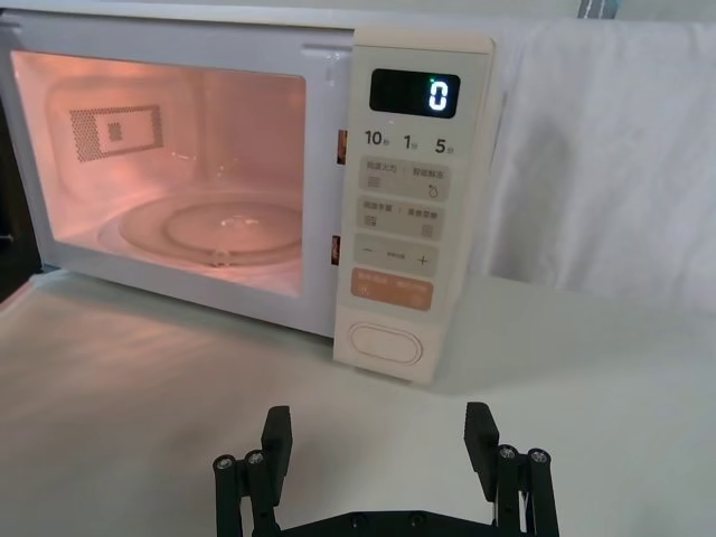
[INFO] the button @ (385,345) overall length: 2.3in
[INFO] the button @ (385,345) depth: 13.1in
